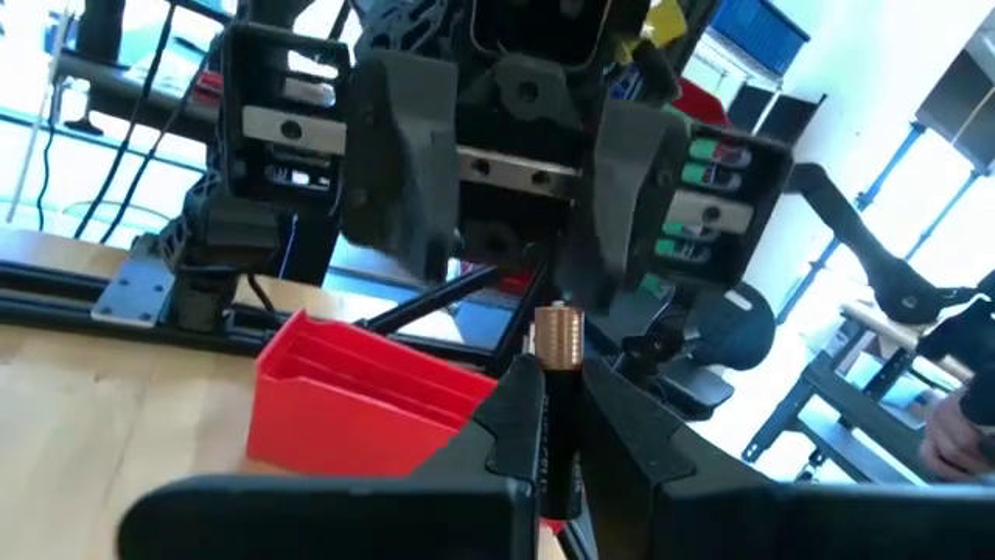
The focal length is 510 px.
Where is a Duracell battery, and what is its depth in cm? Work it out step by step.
Location: (557, 344)
Endpoints: (555, 518), (559, 302)
Apparent size = sqrt((559 - 555)**2 + (518 - 302)**2) = 216 px
Actual size ~ 4.3 cm
Distance = focal length * actual size / apparent size = 510 * 4.3 / 216 = 10.2 cm
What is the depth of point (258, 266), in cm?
49.0
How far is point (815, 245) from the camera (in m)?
2.551
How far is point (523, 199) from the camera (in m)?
0.170
